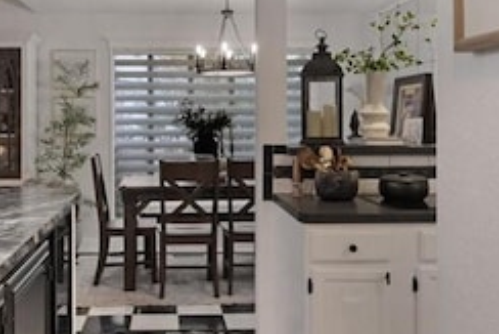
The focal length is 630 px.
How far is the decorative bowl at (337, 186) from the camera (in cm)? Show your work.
Endpoints: (315, 186), (358, 186)
Actual size ≈ 21.1 cm
Size in pixels = 358 − 315 = 43 px
Depth = focal length × actual size ÷ size in pixels = 630 × 21.1 ÷ 43 = 309.1 cm
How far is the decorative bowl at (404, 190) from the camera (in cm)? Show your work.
Endpoints: (378, 189), (430, 190)
Actual size ≈ 23.5 cm
Size in pixels = √((430 − 378)² + (190 − 189)²) = 52 px
Depth = focal length × actual size ÷ size in pixels = 630 × 23.5 ÷ 52 = 284.7 cm
